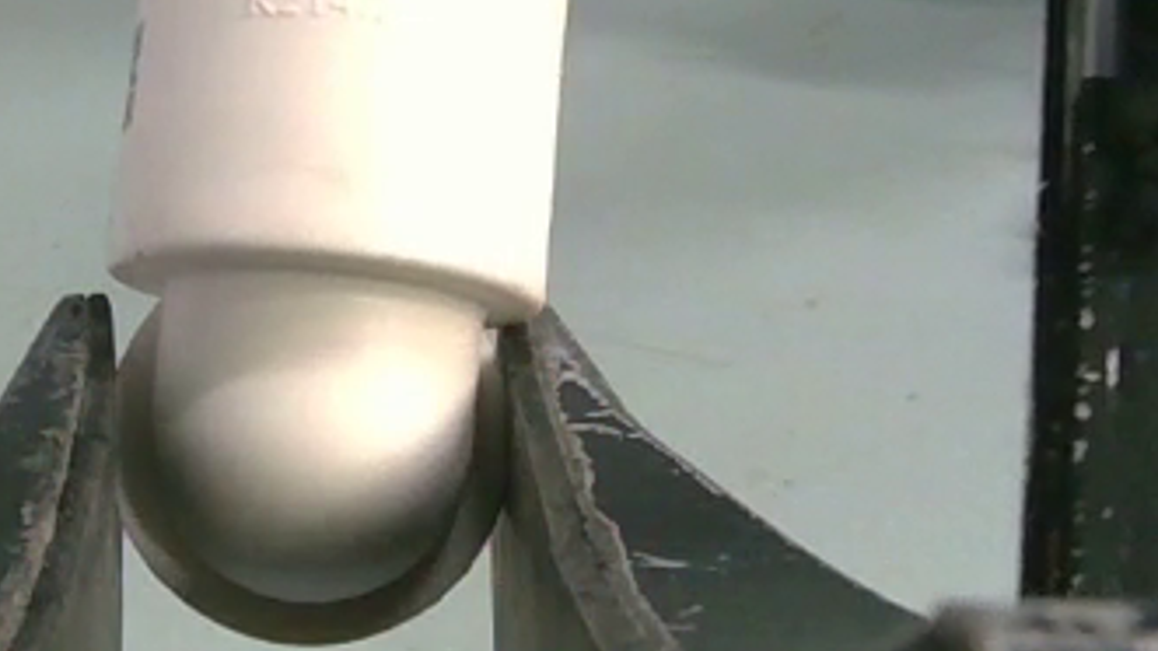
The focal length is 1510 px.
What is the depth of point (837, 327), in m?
0.51
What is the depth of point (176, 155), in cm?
12.0
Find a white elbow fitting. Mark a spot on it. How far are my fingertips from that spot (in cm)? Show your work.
Where the fingertips would meet: at (339, 326), depth ≈ 14.9 cm
White elbow fitting: at (337, 162), depth ≈ 11.6 cm
Forward = object depth − fingertip depth = 11.6 − 14.9 = -3.3 cm
Right of the fingertips ≈ 0.0 cm
Down from the fingertips ≈ -1.6 cm
Straight-line distance = √(forward² + right² + down²) = √((-3.3)² + 0.0² + (-1.6)²) = 3.7 cm
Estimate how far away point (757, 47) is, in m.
0.58
